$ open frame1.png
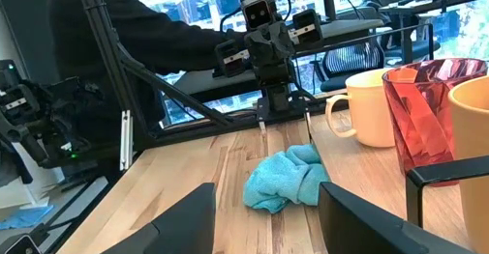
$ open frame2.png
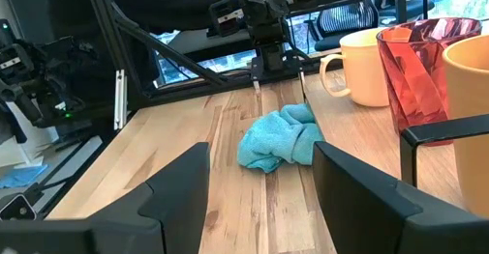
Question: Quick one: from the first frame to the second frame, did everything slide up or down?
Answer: up

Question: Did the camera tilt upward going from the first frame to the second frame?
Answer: no

